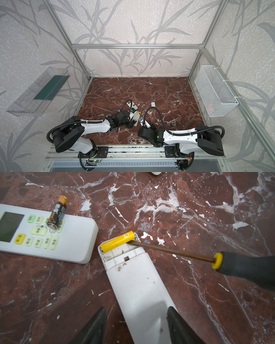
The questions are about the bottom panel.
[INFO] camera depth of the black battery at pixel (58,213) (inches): 4.4
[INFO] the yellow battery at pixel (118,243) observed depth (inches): 4.7
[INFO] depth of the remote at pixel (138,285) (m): 0.104
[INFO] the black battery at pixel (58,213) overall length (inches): 1.7
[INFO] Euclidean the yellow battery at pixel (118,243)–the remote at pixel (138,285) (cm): 5.3
